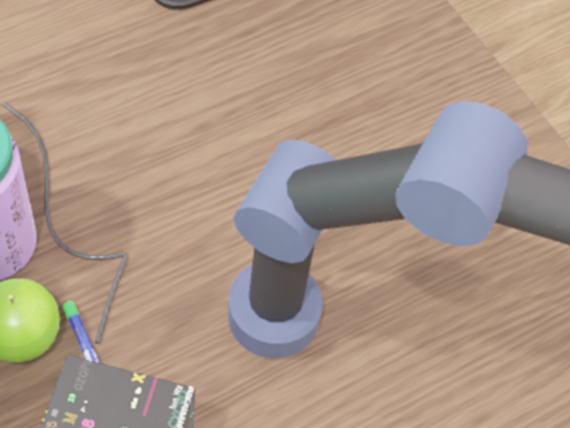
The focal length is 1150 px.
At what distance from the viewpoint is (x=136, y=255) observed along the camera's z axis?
910 millimetres

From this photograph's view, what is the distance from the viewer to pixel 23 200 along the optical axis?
0.84 meters

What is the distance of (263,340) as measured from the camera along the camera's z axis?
84.7cm

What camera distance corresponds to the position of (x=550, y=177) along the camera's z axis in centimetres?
62.7

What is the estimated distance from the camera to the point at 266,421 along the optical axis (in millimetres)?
848

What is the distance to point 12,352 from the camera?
821 millimetres
